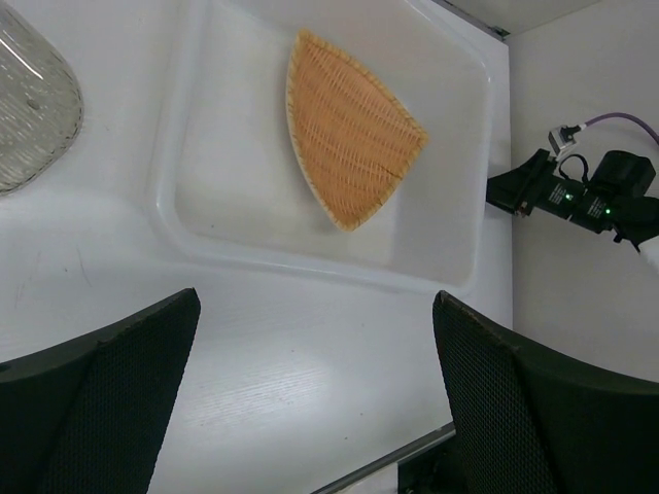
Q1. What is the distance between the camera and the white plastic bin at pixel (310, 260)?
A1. ~33.8 cm

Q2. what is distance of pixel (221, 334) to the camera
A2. ~41.9 cm

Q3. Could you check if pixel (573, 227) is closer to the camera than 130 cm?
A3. yes

